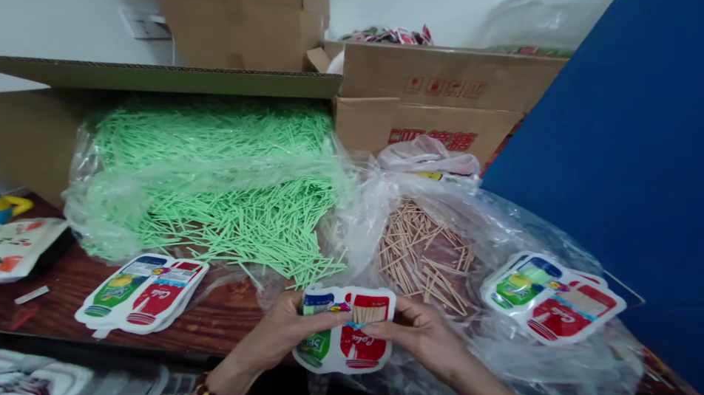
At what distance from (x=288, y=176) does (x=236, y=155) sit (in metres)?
0.126

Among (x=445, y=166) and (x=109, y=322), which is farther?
(x=445, y=166)

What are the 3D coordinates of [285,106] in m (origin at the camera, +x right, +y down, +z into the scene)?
(-0.162, -0.291, 0.556)

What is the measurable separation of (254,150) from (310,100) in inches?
8.64

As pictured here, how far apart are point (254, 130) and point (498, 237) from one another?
58.9 centimetres

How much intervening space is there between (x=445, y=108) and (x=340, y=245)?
1.707 feet

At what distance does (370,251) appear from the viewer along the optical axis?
407 mm

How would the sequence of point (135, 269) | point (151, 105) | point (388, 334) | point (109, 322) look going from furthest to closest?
point (151, 105), point (135, 269), point (109, 322), point (388, 334)

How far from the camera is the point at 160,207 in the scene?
0.459 meters

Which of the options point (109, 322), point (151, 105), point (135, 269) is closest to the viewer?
point (109, 322)

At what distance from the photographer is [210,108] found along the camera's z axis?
0.537m

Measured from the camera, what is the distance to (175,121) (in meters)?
0.489

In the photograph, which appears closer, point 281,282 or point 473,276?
point 281,282

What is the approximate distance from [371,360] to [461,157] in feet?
1.770

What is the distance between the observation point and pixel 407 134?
672 millimetres

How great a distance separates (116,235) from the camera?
1.208ft

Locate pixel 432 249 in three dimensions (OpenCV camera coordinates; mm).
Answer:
(171, 150, 505)

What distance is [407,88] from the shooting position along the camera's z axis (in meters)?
0.560

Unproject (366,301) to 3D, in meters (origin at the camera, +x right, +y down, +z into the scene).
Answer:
(0.016, 0.152, 0.254)

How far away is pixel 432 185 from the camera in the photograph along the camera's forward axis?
494mm

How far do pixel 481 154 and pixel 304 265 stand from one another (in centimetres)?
67.1

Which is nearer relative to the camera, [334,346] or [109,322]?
[334,346]

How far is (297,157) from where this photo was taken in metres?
0.520
